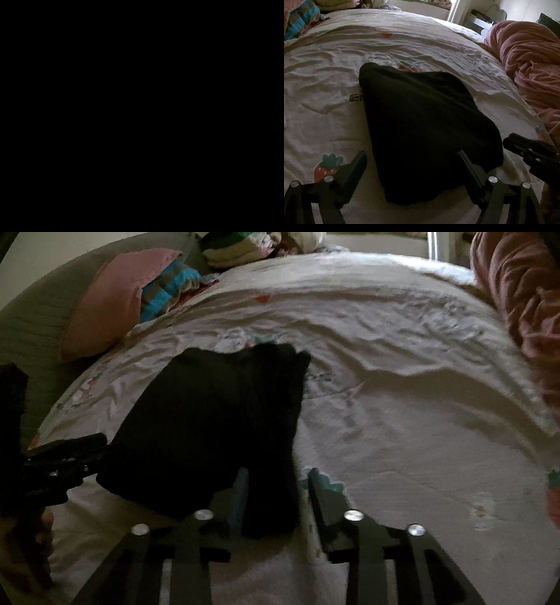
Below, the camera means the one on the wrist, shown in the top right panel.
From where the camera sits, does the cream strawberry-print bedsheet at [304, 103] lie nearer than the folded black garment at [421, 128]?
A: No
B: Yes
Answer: A
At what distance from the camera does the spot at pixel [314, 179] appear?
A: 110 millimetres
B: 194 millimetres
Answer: A
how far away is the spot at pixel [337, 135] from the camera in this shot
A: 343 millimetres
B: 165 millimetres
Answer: B
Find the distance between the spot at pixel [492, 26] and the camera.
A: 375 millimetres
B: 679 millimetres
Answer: B
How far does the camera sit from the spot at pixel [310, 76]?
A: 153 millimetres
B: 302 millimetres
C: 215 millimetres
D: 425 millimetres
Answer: C
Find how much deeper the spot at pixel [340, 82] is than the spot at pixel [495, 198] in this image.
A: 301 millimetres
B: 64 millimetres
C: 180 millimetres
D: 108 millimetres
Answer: C
